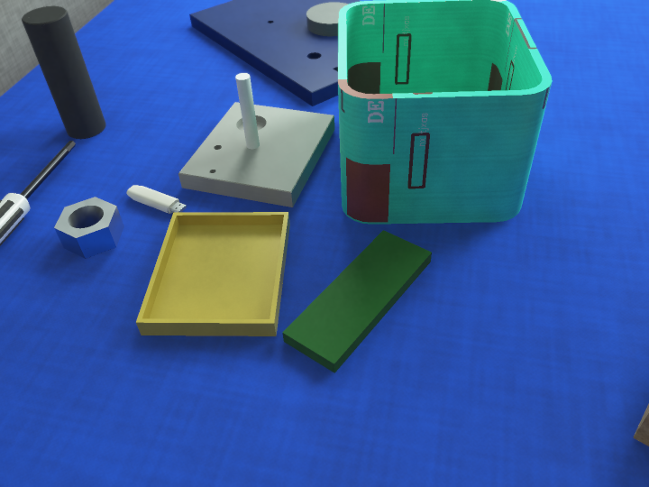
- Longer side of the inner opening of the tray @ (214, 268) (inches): 3.1
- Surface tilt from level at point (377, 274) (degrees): 0
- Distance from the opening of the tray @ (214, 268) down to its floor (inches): 0.3
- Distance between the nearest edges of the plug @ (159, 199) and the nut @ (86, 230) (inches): 0.8
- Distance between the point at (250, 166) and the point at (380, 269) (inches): 4.8
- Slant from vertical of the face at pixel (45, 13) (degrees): 90
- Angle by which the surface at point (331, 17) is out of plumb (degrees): 90
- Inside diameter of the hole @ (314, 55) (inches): 0.5
